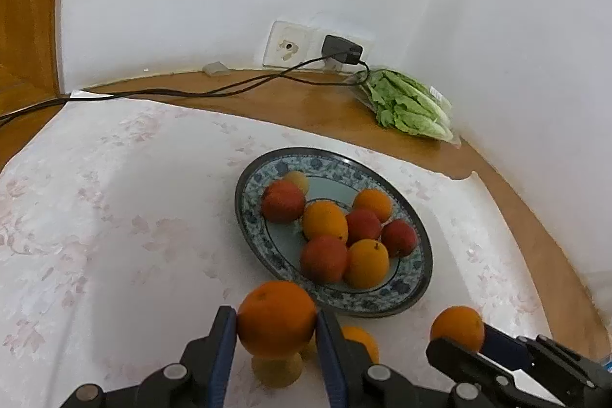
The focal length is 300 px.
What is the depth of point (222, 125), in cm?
31.4
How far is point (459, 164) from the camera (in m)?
0.458
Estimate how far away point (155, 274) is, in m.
0.179
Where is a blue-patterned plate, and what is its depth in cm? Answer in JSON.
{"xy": [335, 175], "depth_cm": 28.6}
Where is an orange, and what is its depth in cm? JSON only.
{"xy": [276, 318], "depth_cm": 11.5}
